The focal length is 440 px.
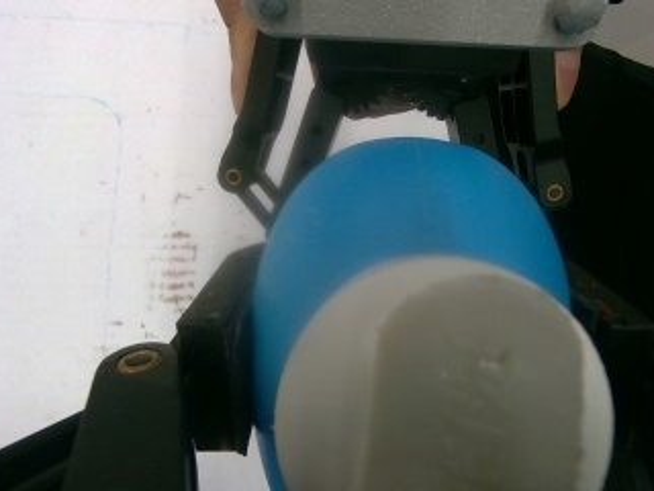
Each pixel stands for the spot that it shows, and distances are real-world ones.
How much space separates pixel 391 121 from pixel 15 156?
0.339 meters

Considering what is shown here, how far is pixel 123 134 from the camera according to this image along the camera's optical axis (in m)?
0.404

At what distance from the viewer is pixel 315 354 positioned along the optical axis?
0.056 m

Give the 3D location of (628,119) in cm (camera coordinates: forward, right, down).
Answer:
(44.0, 31.2, -13.0)

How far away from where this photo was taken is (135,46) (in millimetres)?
406

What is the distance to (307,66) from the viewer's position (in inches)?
15.43

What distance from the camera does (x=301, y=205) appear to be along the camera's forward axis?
78 mm

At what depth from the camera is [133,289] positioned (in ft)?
1.302

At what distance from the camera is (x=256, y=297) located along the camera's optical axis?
0.080 meters

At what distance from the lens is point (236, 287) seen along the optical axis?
84 mm

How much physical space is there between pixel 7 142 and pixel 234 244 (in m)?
0.227

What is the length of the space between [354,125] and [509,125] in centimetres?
27.6

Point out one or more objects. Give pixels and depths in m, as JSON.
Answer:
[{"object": "white cap", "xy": [446, 377], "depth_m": 0.051}]

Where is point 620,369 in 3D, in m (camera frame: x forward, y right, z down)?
(0.069, 0.047, 0.020)

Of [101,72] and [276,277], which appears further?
[101,72]

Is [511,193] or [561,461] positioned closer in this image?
[561,461]

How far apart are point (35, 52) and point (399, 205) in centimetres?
47.2
